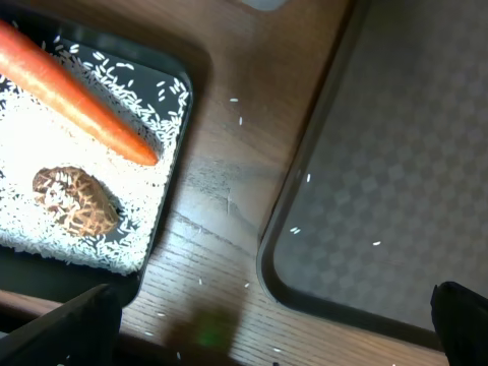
Question: Is the orange carrot at <6, 50> at a distance of less than 0.3 m from the tips of the gripper fingers?
Answer: Yes

